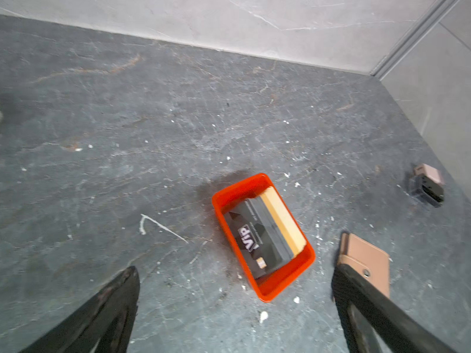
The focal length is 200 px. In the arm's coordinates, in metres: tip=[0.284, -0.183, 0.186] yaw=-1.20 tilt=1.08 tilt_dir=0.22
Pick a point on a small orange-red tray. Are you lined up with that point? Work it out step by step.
Small orange-red tray: at (249, 188)
Spot straight below the gripper: (196, 299)
Offset right in the image: about 0.062 m
Offset up in the image: about 0.132 m
Image right, in the arm's axes = (cos(yaw), sin(yaw)) = (cos(-1.20), sin(-1.20)) = (0.362, -0.932)
Image up, in the arm's axes = (-sin(yaw), cos(yaw)) = (0.932, 0.362)
Move = offset right * image right + offset up * image up = 0.062 * (0.362, -0.932) + 0.132 * (0.932, 0.362) = (0.145, -0.010) m
Goal = tip + move = (0.284, -0.183) + (0.145, -0.010) = (0.429, -0.193) m
Length of the move = sqrt(0.145^2 + (-0.010)^2) = 0.145 m
Lined up (within 0.02 m)? 0.145 >= 0.02, so no
